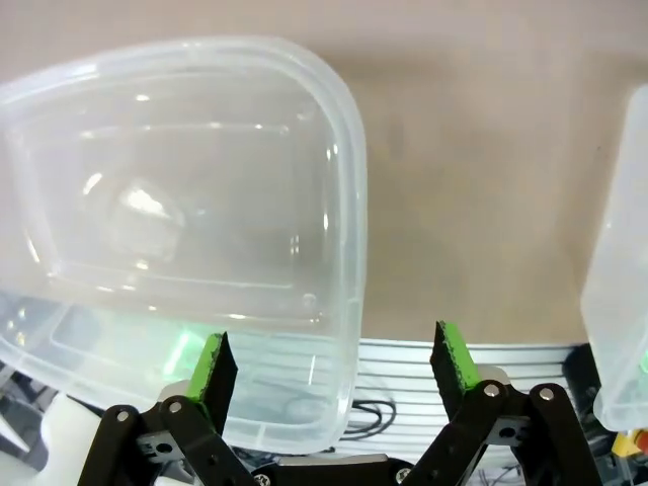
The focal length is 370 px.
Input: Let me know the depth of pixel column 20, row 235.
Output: 289 millimeters
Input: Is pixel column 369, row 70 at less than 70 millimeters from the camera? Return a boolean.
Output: false
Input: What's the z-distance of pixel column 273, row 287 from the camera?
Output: 262 millimeters
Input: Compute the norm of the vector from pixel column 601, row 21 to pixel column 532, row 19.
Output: 49 millimeters
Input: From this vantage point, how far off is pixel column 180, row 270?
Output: 269 millimeters
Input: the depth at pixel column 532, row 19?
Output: 148 millimeters
